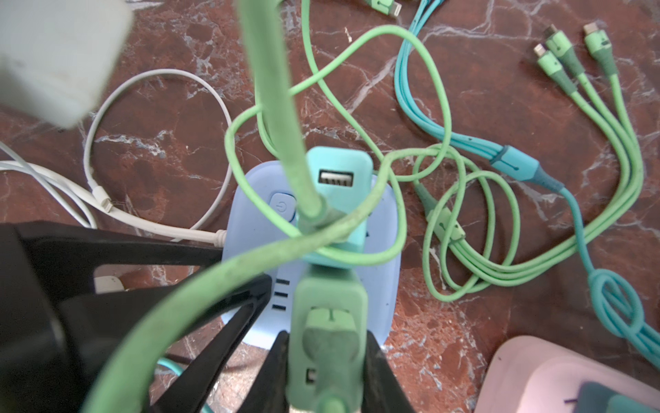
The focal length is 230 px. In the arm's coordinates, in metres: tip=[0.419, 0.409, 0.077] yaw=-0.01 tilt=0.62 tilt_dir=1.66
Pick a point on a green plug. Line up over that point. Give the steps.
Green plug: pixel (328, 304)
Where the gripper would land: (318, 341)
Gap right in the image ~ 0.005 m
Gap up in the image ~ 0.018 m
Image right, in the arm's axes = (cos(yaw), sin(yaw)) = (cos(-0.01), sin(-0.01)) = (1.000, -0.010)
Image up, in the arm's axes = (-sin(yaw), cos(yaw)) = (0.010, 1.000)
Move = gap right * image right + gap up * image up = 0.005 * (1.000, -0.010) + 0.018 * (0.010, 1.000) = (0.005, 0.018) m
New position = tip + move = (0.419, 0.409) + (0.005, 0.018) = (0.424, 0.427) m
Length of the move = sqrt(0.005**2 + 0.018**2) = 0.019 m
Lined up before the move (within 0.02 m)? 0.019 < 0.02, so yes
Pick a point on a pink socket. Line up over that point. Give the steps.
Pink socket: pixel (571, 375)
Where the gripper would land: (318, 341)
Gap right in the image ~ 0.126 m
Gap up in the image ~ -0.026 m
Image right, in the arm's axes = (cos(yaw), sin(yaw)) = (cos(-0.01), sin(-0.01)) = (1.000, -0.010)
Image up, in the arm's axes = (-sin(yaw), cos(yaw)) = (0.010, 1.000)
Move = gap right * image right + gap up * image up = 0.126 * (1.000, -0.010) + (-0.026) * (0.010, 1.000) = (0.126, -0.027) m
New position = tip + move = (0.419, 0.409) + (0.126, -0.027) = (0.545, 0.382) m
Length of the move = sqrt(0.126**2 + (-0.027)**2) = 0.129 m
Lined up before the move (within 0.02 m)? 0.129 >= 0.02, so no
